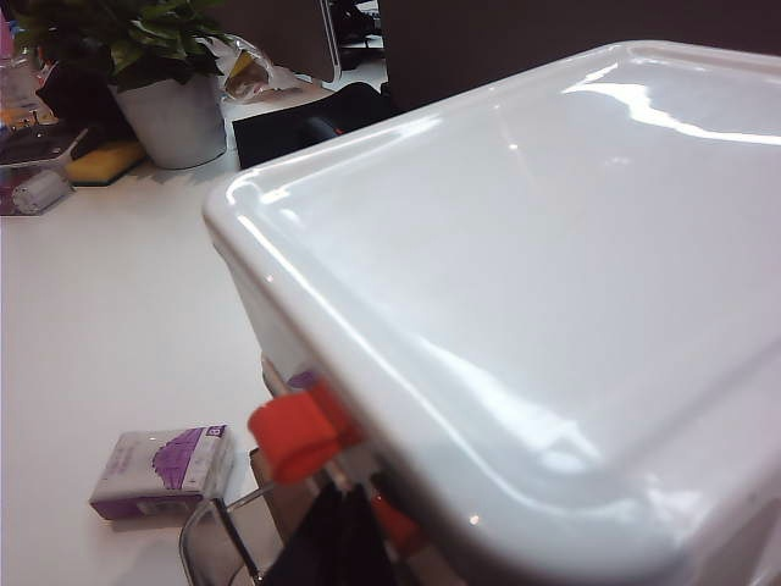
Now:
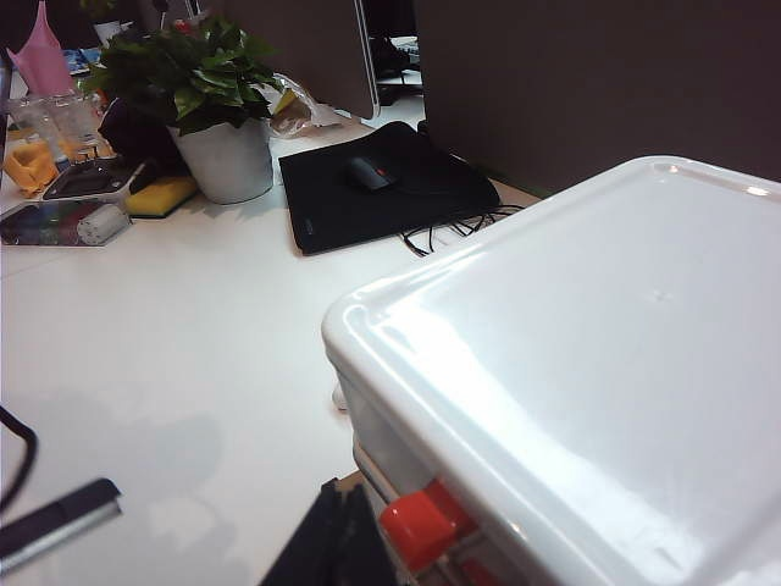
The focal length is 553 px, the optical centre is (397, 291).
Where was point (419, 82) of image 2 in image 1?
[381, 45]
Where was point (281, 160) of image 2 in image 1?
[235, 123]
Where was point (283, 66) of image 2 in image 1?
[239, 28]
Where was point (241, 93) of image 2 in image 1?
[183, 45]
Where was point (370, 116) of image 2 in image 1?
[331, 79]
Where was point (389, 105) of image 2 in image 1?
[352, 69]
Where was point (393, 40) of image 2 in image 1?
[358, 6]
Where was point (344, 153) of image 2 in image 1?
[302, 114]
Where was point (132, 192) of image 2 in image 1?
[73, 158]
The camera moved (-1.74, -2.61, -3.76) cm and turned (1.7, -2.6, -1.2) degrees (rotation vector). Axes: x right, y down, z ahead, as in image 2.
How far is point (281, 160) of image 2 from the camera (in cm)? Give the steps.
In image 1: (235, 123)
Lens distortion: small
Without the rotation = (235, 123) rotated by (-1.7, 2.6, 1.2) degrees = (266, 140)
Disparity in y = 140 − 160 = -20 px
Pixels from centre = 140 − 291 = -151 px
Depth = (focal length × move down − pixels from centre × move ahead) / disparity = (553 × (-2.61) − (-151) × (-3.76)) / (-20) = (-1443.33 − 567.76) / (-20) = -2011.09 / (-20) = 100.6 cm
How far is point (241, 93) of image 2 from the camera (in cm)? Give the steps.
In image 1: (183, 45)
Lens distortion: small
Without the rotation = (183, 45) rotated by (-1.7, 2.6, 1.2) degrees = (219, 64)
Disparity in y = 64 − 93 = -29 px
Pixels from centre = 64 − 291 = -227 px
Depth = (focal length × move down − pixels from centre × move ahead) / disparity = (553 × (-2.61) − (-227) × (-3.76)) / (-29) = (-1443.33 − 853.52) / (-29) = -2296.85 / (-29) = 79.2 cm
